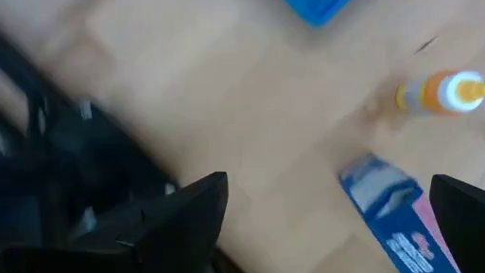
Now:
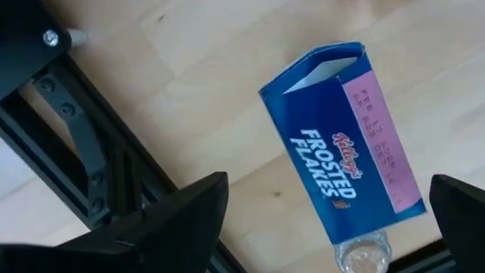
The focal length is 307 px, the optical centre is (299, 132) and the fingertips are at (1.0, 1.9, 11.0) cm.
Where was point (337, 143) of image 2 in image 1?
[416, 239]
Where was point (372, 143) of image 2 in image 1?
[435, 235]
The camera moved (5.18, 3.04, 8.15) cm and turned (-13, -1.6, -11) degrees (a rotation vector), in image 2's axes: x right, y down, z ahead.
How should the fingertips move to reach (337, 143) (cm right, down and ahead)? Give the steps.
Same point in image 1: (416, 239)
Lens distortion: small
With the camera's turn undone = (416, 239) rotated by (13, 1.6, 11) degrees = (404, 186)
Shift in x = 404 − 337 = 67 px
Pixels from centre = 404 − 299 = 105 px
Depth = (focal length × move right − pixels from centre × move ahead) / shift = (307 × 5.18 − 105 × 8.15) / 67 = (1590.26 − 855.75) / 67 = 734.51 / 67 = 11.0 cm
Right of the camera = (x − centre x) × depth / focal length = (337 − 299) × 11.0 / 307 = 1.4 cm
Down from the camera = (y − centre y) × depth / focal length = (143 − 132) × 11.0 / 307 = 0.4 cm
Offset = (right, down, depth) − fingertips = (1.4, 0.4, 11.0) − (1.0, 1.9, 11.0) = (0.4, -1.5, 0.0) cm
Between the fingers? maybe
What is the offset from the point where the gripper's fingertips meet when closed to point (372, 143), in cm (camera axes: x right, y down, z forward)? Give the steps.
Same point in image 1: (435, 235)
Lens distortion: small
With the camera's turn undone = (435, 235) rotated by (13, 1.6, 11) degrees = (423, 186)
Shift in x = 423 − 372 = 51 px
Pixels from centre = 423 − 299 = 124 px
Depth = (focal length × move right − pixels from centre × move ahead) / shift = (307 × 5.18 − 124 × 8.15) / 51 = (1590.26 − 1010.6) / 51 = 579.66 / 51 = 11.4 cm
Right of the camera = (x − centre x) × depth / focal length = (372 − 299) × 11.4 / 307 = 2.7 cm
Down from the camera = (y − centre y) × depth / focal length = (143 − 132) × 11.4 / 307 = 0.4 cm
Offset = (right, down, depth) − fingertips = (2.7, 0.4, 11.4) − (1.0, 1.9, 11.0) = (1.7, -1.5, 0.4) cm
Between the fingers? maybe
